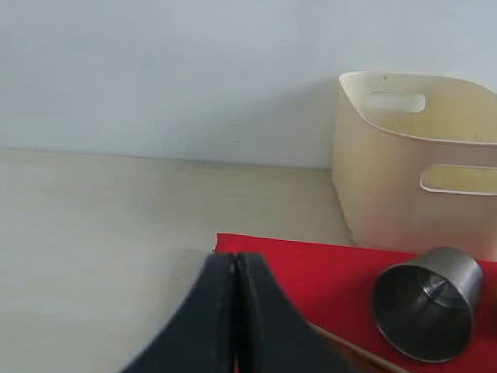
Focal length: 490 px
Where should a text box go to avoid covering the bin at (443, 165), left or right? Answer: Left
Which of left or right would make the claim 'the cup isn't on the gripper's ___' a lie, judging by the camera view? Answer: Right
To bring the cup within the gripper's grasp, should the gripper travel toward the camera image's left side? Answer: No
